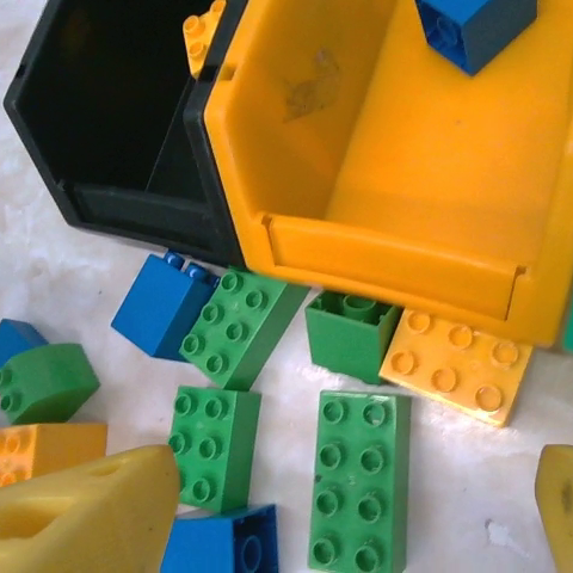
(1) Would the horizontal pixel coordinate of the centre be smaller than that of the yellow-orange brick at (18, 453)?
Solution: no
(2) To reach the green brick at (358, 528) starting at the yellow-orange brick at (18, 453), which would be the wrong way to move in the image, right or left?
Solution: left
